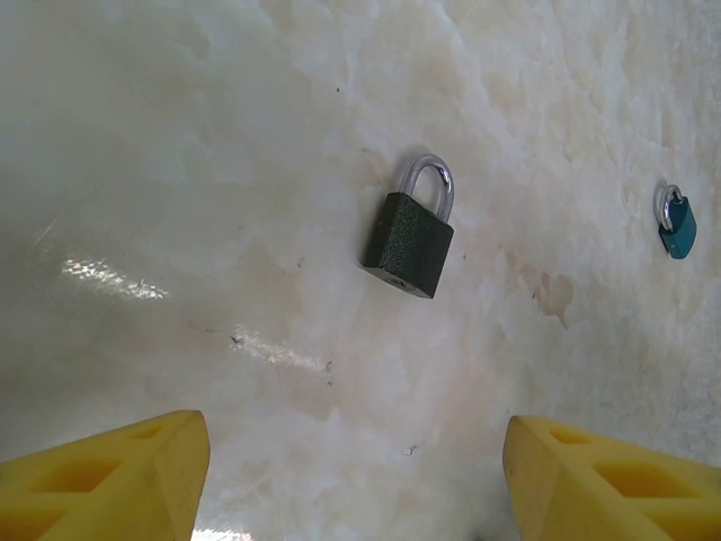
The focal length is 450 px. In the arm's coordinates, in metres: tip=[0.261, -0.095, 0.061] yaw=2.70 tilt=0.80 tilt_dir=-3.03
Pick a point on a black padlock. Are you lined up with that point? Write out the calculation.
Black padlock: pixel (411, 242)
Where the gripper would land if lowered vertically: (246, 381)
Error right in the picture ≈ 0.056 m
Error up in the picture ≈ 0.041 m
Picture right, in the arm's axes = (cos(yaw), sin(yaw)) = (cos(2.70), sin(2.70)) = (-0.904, 0.427)
Picture up, in the arm's axes = (-sin(yaw), cos(yaw)) = (-0.427, -0.904)
Move = error right × picture right + error up × picture up = 0.056 × (-0.904, 0.427) + 0.041 × (-0.427, -0.904) = (-0.068, -0.013) m
Target = tip + move = (0.261, -0.095) + (-0.068, -0.013) = (0.193, -0.108) m
Length of the move = √((-0.068)² + (-0.013)²) = 0.069 m
Lined up (within 0.02 m)? 0.069 ≥ 0.02, so no
